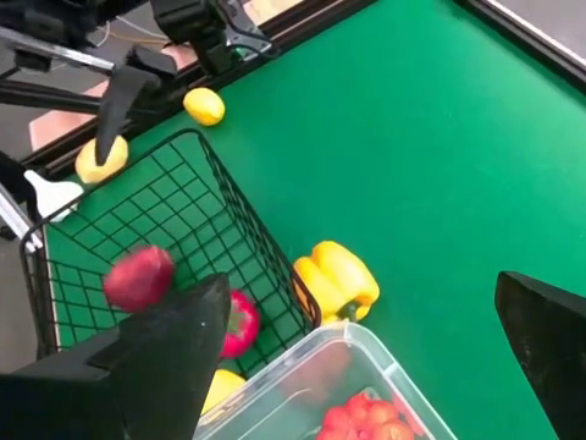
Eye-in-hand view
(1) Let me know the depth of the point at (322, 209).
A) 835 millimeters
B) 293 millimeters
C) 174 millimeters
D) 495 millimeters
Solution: D
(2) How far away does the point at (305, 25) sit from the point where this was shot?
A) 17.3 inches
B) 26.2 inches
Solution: B
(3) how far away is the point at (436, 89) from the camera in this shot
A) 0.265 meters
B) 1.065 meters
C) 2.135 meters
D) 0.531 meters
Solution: D
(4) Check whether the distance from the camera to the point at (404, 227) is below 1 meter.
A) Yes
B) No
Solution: A
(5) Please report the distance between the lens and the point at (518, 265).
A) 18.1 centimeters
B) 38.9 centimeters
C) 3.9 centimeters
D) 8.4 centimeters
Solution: B
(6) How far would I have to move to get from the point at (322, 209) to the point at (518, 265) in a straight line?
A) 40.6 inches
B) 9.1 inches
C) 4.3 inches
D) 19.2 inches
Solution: B
